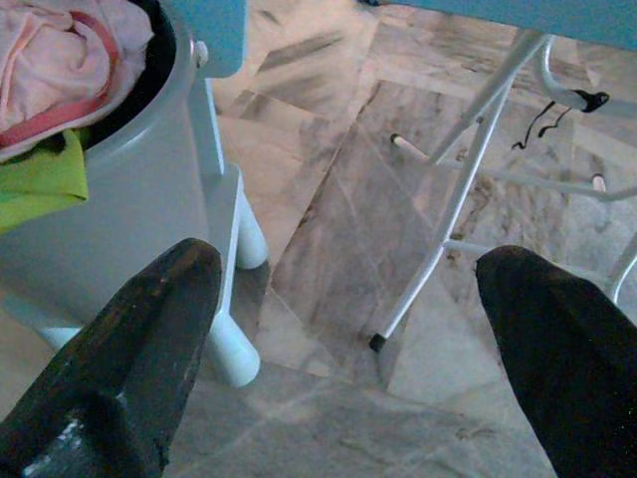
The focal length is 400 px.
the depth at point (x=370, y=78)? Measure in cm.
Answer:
119.9
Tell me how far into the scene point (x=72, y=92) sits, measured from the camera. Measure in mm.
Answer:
274
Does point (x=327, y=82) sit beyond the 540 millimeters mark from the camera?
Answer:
Yes
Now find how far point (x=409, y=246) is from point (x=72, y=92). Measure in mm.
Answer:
736
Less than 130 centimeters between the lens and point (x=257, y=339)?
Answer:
Yes
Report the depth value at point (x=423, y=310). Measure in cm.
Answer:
82.5
